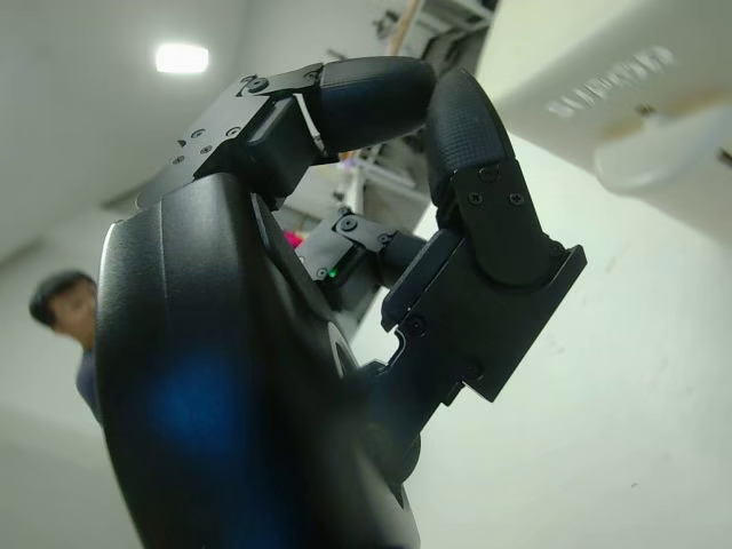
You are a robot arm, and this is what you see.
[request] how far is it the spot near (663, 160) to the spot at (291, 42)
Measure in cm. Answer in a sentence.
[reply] It's about 362 cm.
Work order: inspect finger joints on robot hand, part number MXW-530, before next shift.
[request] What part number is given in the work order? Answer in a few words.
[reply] MXW-530
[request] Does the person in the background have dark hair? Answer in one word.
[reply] Yes
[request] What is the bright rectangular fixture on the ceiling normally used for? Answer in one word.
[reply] Lighting
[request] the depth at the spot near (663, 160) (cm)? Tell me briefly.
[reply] Roughly 9 cm from the viewpoint.
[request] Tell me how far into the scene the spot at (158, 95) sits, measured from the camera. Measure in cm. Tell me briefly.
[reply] 260 cm.
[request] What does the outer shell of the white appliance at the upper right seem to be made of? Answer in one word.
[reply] Plastic
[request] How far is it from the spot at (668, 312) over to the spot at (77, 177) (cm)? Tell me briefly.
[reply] Around 308 cm.
